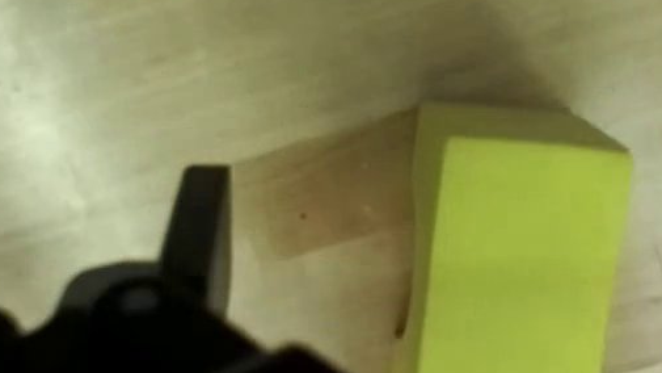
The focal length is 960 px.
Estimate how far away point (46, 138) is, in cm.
21.8
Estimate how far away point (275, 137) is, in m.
0.219
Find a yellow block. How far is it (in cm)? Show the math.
Pixel: (519, 174)
Opposite edges: (415, 265), (612, 285)
Span in pixels = √((612 − 415)² + (285 − 265)²) = 198 px
Physical span ≈ 3.8 cm
Distance = focal length × physical span / span in pixels = 960 × 3.8 / 198 = 18.4 cm
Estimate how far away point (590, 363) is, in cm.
19.0
